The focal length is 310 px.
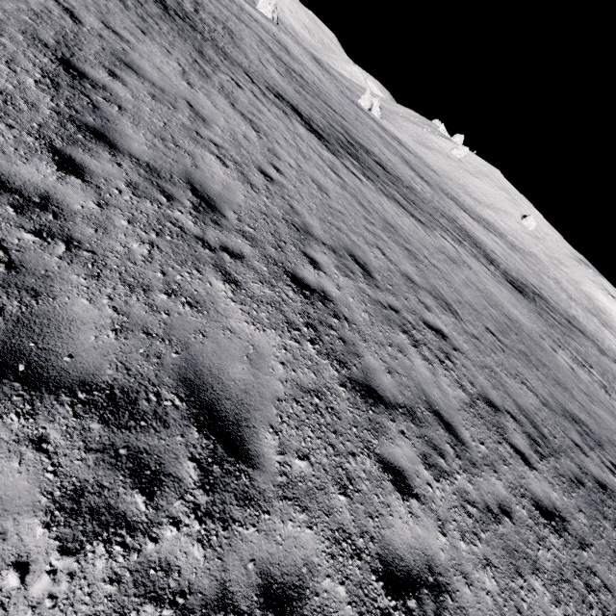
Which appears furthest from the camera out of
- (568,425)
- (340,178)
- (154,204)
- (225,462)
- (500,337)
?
(340,178)

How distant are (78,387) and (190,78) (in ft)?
35.5

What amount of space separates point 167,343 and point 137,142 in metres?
4.17

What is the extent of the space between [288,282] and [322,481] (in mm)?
3124

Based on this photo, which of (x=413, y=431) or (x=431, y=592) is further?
(x=413, y=431)

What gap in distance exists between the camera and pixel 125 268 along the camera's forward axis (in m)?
3.48

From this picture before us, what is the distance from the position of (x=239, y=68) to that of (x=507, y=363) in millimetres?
18078

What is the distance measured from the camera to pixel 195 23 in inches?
657

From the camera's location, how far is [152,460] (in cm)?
244

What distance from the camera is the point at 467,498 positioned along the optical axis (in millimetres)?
4395

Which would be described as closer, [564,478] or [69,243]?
[69,243]

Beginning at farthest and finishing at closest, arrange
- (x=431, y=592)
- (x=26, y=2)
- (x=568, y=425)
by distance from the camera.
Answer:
(x=568, y=425) → (x=26, y=2) → (x=431, y=592)

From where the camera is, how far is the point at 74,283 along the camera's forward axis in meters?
3.00

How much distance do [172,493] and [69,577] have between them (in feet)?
2.26

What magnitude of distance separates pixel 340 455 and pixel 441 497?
170 centimetres

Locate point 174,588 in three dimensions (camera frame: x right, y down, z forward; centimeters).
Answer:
(-88, 186, 204)

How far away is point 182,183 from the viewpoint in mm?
5383

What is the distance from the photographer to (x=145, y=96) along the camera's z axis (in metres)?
6.81

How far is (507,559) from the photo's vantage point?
407cm

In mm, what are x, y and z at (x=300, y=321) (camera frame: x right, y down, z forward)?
(-112, 217, 4789)

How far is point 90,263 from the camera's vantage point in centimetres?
326

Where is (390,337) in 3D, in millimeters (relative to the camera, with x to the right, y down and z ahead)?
(1666, 594, 6234)

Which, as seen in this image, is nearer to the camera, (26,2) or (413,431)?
(413,431)
